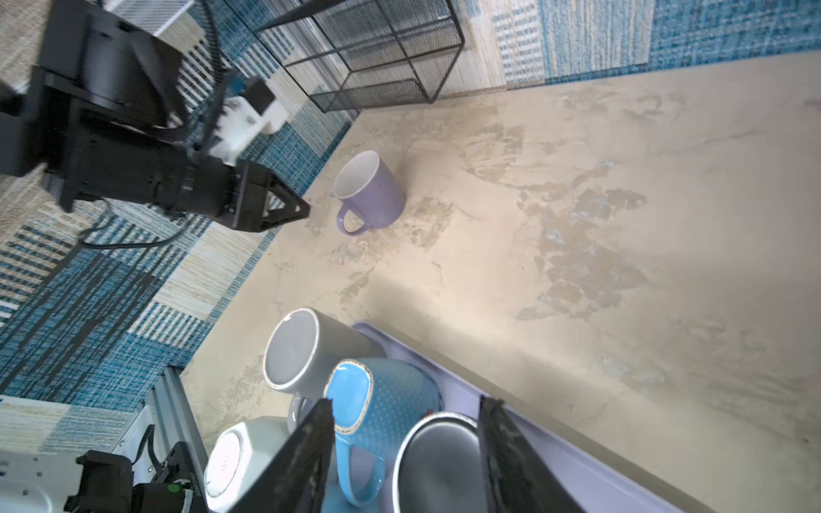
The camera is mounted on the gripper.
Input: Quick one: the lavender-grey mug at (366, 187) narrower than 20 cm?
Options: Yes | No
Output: Yes
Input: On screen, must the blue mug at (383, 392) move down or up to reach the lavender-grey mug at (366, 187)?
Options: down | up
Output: up
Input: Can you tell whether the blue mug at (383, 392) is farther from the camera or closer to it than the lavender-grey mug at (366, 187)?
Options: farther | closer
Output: closer
